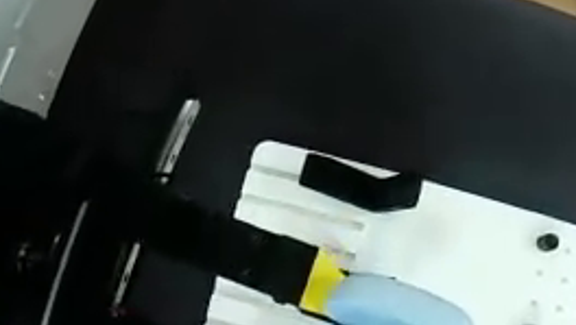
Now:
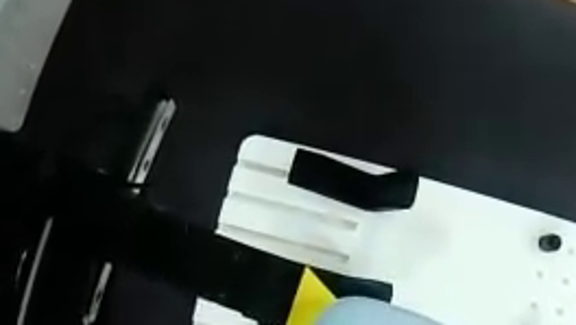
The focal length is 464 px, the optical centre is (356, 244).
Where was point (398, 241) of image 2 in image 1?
[402, 240]
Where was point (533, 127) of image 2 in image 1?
[531, 134]
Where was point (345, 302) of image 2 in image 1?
[355, 278]
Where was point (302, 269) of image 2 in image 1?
[315, 250]
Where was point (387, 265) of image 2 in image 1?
[392, 262]
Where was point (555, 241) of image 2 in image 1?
[553, 241]
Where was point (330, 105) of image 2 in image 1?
[338, 114]
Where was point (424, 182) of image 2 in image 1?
[427, 184]
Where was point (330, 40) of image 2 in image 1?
[338, 52]
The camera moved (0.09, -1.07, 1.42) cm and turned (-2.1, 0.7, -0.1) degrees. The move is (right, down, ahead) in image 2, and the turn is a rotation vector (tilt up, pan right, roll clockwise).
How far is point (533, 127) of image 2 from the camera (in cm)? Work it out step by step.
Same point in image 1: (531, 134)
Lens distortion: too large to triangulate
Estimated depth ≈ 29.4 cm
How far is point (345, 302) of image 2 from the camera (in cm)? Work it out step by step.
Same point in image 1: (355, 278)
Lens distortion: small
Corrected for the turn = (355, 278) rotated by (2.1, -0.7, 0.1) degrees = (349, 261)
Disparity in y = 261 − 302 = -41 px
Pixels from centre = 261 − 244 = 17 px
Depth = (focal length × move down − pixels from centre × move ahead) / disparity = (464 × (-1.07) − 17 × 1.42) / (-41) = (-496.48 − 24.14) / (-41) = -520.62 / (-41) = 12.7 cm
